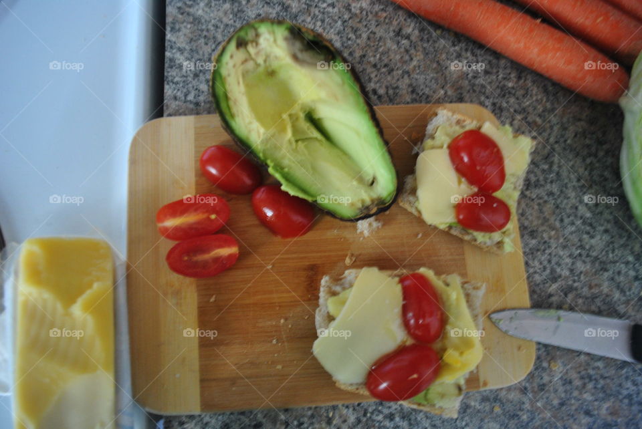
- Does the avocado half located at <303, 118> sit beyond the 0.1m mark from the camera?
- yep
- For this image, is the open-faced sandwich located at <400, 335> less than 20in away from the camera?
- yep
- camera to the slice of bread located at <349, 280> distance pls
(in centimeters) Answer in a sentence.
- The estimated depth of the slice of bread located at <349, 280> from the camera is 30.2cm.
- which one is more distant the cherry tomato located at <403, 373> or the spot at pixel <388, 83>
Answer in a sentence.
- Of the two, the cherry tomato located at <403, 373> and the spot at pixel <388, 83>, the farther is the spot at pixel <388, 83>.
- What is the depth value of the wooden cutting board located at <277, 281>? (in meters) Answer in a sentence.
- The depth of the wooden cutting board located at <277, 281> is 0.312m.
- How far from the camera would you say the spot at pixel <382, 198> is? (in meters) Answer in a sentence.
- Measured from the camera, the spot at pixel <382, 198> is 0.290m away.
